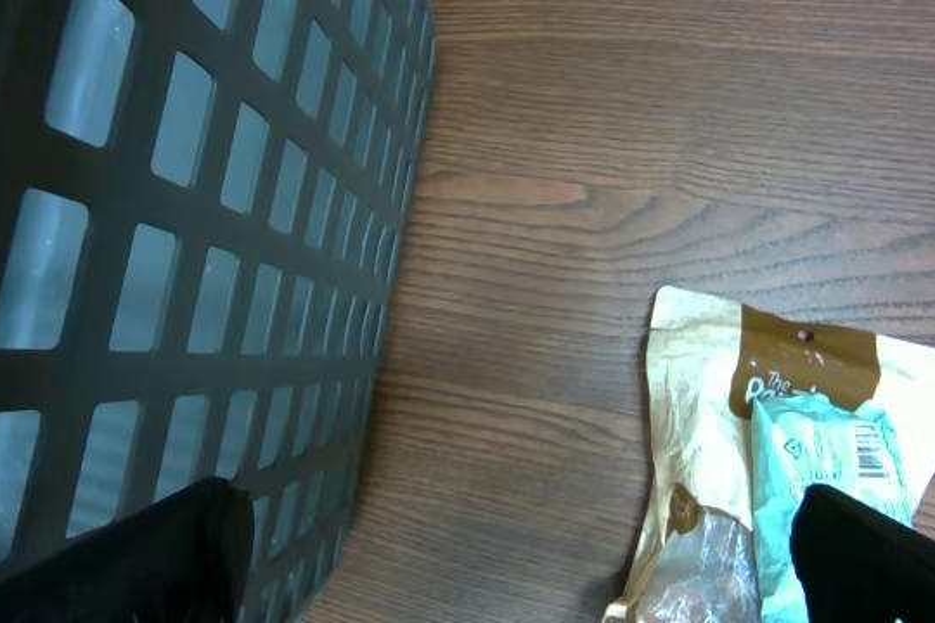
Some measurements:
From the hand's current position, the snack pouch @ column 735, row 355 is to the right.
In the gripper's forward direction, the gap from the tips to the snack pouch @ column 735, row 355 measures 6.5 in.
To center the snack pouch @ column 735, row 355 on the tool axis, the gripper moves 4.3 in right and 2.6 in down.
